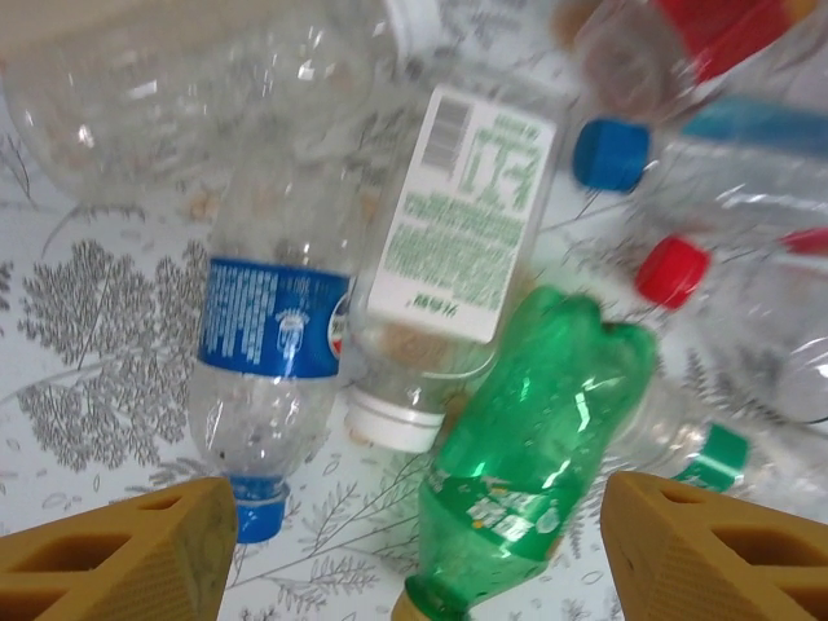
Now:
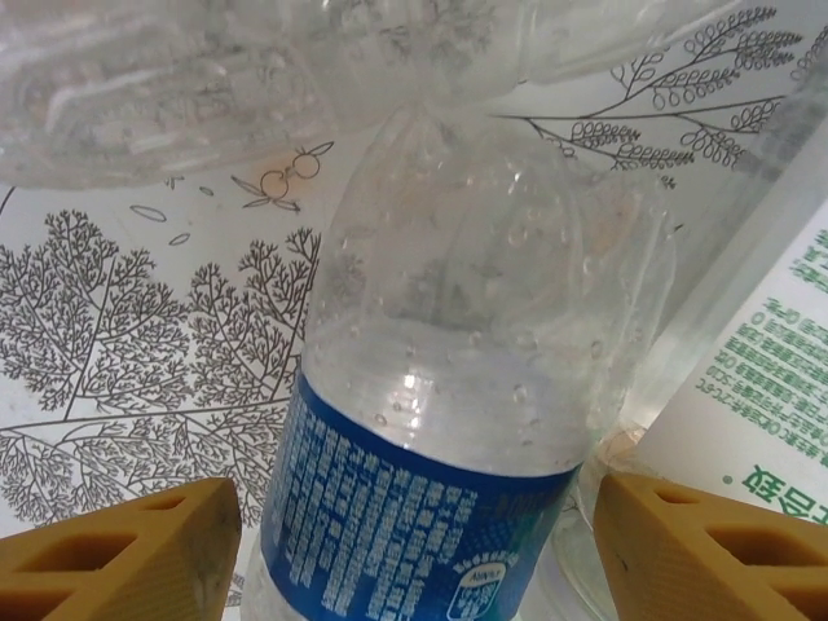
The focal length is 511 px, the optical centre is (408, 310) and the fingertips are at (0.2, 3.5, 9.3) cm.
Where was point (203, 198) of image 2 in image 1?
[160, 224]
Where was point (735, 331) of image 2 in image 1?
[392, 238]
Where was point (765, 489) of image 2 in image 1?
[423, 302]
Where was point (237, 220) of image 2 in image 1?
[179, 231]
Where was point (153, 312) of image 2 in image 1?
[134, 290]
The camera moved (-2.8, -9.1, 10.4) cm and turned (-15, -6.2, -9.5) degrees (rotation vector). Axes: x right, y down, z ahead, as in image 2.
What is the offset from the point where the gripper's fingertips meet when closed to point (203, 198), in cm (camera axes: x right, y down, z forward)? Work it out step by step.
In image 1: (160, 224)
Lens distortion: small
With the camera's turn undone = (160, 224) rotated by (15, 6.2, 9.5) degrees = (235, 46)
Disparity in y = 46 - 198 = -152 px
Pixels from centre = 46 - 310 = -264 px
Depth = (focal length * move down - pixels from centre * move ahead) / disparity = (511 * (-9.1) - (-264) * 10.4) / (-152) = (-4650.1 - (-2745.6)) / (-152) = -1904.5 / (-152) = 12.5 cm
Right of the camera = (x - centre x) * depth / focal length = (203 - 408) * 12.5 / 511 = -5.0 cm
Down from the camera = (y - centre y) * depth / focal length = (198 - 310) * 12.5 / 511 = -2.7 cm
Offset = (right, down, depth) - fingertips = (-5.0, -2.7, 12.5) - (0.2, 3.5, 9.3) = (-5.2, -6.2, 3.2) cm
Would closing now pinch that exact spot? no
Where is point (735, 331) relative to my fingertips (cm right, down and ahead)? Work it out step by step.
In image 1: (392, 238)
Lens distortion: small
With the camera's turn undone = (392, 238) rotated by (15, 6.2, 9.5) degrees = (473, 96)
Disparity in x = 473 - 735 = -262 px
Pixels from centre = 473 - 408 = 65 px
Depth = (focal length * move right - pixels from centre * move ahead) / disparity = (511 * (-2.8) - 65 * 10.4) / (-262) = (-1430.8 - 676) / (-262) = -2106.8 / (-262) = 8.0 cm
Right of the camera = (x - centre x) * depth / focal length = (735 - 408) * 8.0 / 511 = 5.1 cm
Down from the camera = (y - centre y) * depth / focal length = (331 - 310) * 8.0 / 511 = 0.3 cm
Offset = (right, down, depth) - fingertips = (5.1, 0.3, 8.0) - (0.2, 3.5, 9.3) = (4.9, -3.2, -1.3) cm
Would closing now pinch that exact spot? no
